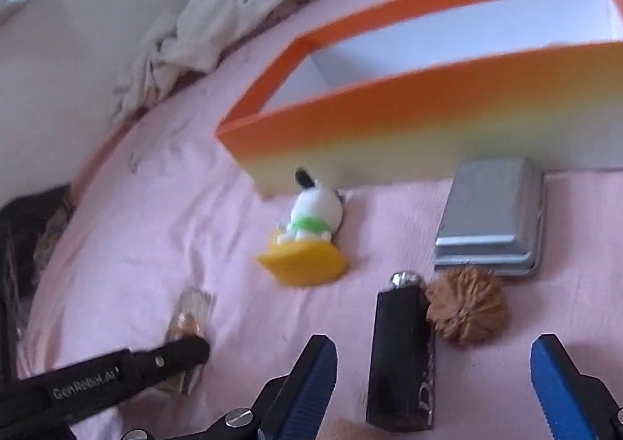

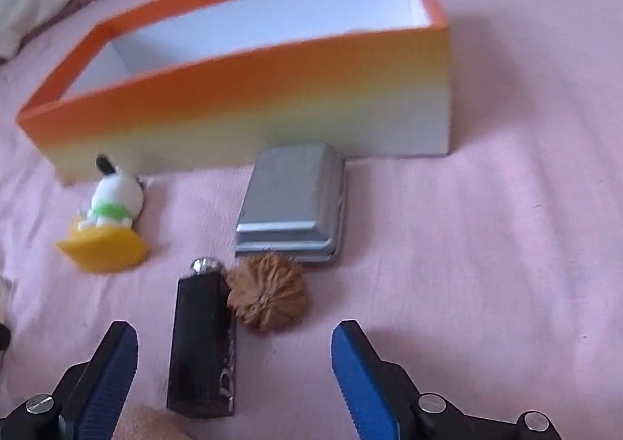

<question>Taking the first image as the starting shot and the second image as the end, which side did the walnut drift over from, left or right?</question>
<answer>right</answer>
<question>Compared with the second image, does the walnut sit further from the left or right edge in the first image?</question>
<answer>left</answer>
